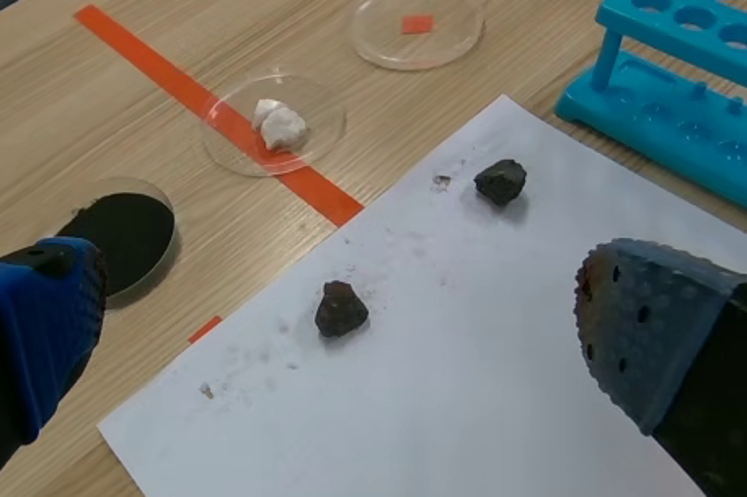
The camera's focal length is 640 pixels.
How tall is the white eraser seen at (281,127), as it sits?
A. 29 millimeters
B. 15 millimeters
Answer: B.
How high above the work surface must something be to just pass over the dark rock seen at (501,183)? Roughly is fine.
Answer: 19 millimeters
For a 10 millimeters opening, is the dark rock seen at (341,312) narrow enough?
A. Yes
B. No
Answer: B.
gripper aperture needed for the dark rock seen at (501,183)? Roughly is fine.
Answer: 25 millimeters
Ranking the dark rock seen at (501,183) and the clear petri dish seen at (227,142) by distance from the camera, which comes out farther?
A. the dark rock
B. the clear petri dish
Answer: B.
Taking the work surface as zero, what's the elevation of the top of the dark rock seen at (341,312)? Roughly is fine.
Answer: 17 millimeters
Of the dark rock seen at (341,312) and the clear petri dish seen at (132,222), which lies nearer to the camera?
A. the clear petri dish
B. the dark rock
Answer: B.
